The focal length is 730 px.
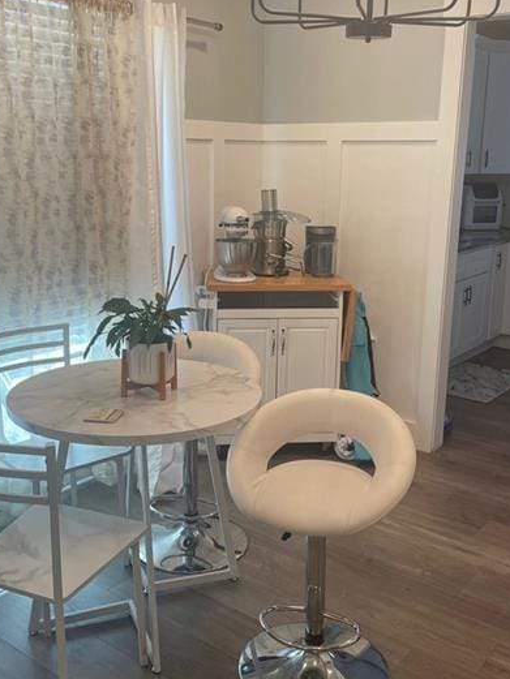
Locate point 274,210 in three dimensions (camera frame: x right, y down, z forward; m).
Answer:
(0.10, -0.69, 3.90)

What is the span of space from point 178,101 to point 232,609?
7.43 feet

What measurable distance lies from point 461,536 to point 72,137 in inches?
93.8

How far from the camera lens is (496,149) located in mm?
6059

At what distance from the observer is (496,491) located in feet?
11.7

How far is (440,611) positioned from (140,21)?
2.73m

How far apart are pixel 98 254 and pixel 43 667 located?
1.72m

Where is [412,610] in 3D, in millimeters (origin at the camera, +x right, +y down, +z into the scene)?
(566, 973, 2641)

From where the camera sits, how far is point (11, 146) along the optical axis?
289cm

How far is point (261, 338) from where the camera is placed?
3743mm

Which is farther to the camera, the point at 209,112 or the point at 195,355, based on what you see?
the point at 209,112

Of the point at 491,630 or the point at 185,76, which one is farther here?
the point at 185,76

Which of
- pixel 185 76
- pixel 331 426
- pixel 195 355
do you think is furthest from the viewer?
pixel 185 76

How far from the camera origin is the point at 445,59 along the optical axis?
352 cm

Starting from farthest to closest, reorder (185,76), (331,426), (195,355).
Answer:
(185,76), (195,355), (331,426)

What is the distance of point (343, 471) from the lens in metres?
2.33

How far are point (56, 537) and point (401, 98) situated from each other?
2828mm

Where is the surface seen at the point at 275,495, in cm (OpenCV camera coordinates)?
(6, 45, 212)

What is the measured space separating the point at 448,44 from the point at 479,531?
2.28 meters

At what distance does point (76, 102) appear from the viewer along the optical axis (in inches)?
121

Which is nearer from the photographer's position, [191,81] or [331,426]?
[331,426]

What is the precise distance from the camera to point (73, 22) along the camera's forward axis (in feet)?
9.79

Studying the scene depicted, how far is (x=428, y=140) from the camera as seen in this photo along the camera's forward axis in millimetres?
3655
